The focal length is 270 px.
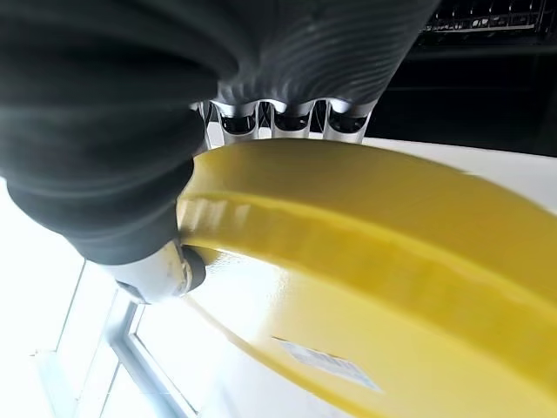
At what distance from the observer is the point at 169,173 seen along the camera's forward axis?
0.07 m

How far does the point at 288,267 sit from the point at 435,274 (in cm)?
3.8

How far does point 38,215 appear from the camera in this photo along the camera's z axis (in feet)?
0.22

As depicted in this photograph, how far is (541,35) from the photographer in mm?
289

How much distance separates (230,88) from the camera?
88mm

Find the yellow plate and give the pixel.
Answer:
(365, 262)

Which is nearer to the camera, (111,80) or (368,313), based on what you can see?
(111,80)

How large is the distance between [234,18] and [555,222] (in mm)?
95

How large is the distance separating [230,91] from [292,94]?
0.02m

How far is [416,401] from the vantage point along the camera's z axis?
194mm

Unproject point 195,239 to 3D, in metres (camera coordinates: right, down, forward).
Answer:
(-0.025, 0.006, 0.098)

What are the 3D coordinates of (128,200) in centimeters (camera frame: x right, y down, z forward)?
(-3.3, -0.5, 6.6)

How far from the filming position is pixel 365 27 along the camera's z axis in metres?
0.06

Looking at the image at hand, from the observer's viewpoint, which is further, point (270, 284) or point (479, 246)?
point (270, 284)

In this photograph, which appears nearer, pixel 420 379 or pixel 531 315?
pixel 531 315

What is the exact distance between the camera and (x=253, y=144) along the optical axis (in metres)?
0.10

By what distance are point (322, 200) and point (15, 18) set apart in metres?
0.07

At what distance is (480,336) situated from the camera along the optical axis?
0.07m
